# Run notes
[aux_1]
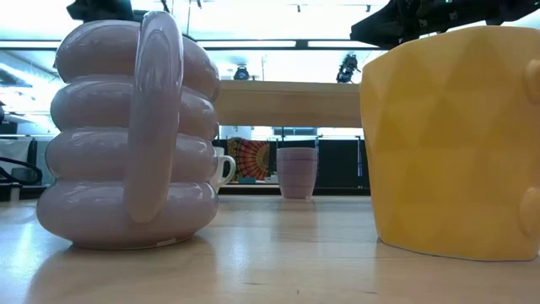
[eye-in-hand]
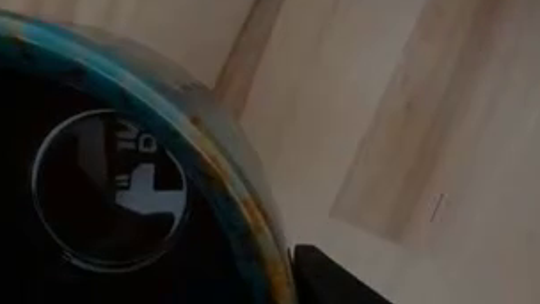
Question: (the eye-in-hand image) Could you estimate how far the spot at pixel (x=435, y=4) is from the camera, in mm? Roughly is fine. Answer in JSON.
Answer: {"estimate_mm": 194}

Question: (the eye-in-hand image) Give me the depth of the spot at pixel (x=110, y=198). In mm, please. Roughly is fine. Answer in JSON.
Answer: {"estimate_mm": 174}

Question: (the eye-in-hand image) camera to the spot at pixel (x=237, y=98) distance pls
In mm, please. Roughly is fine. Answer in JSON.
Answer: {"estimate_mm": 200}

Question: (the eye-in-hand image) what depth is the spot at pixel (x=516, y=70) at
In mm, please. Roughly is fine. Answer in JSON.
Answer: {"estimate_mm": 197}

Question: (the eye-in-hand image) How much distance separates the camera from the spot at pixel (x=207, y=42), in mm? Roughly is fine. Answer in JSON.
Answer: {"estimate_mm": 197}

